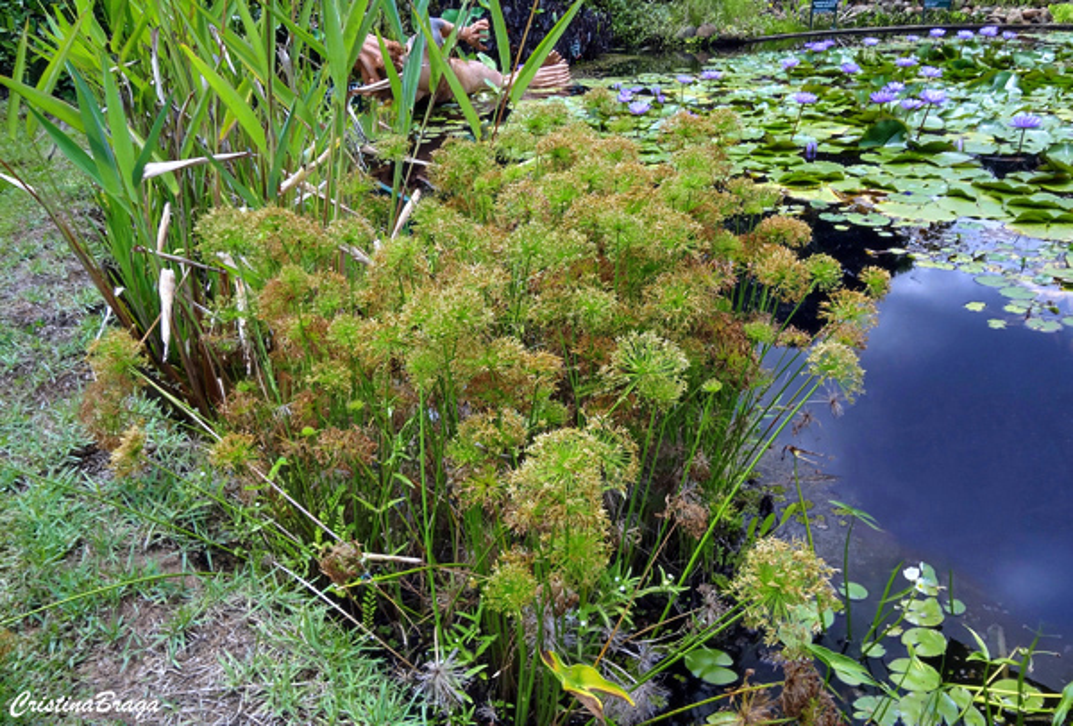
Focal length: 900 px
Range to the statue?
A: 5.5 feet
B: 11.0 feet
C: 7.8 feet
Answer:
B: 11.0 feet
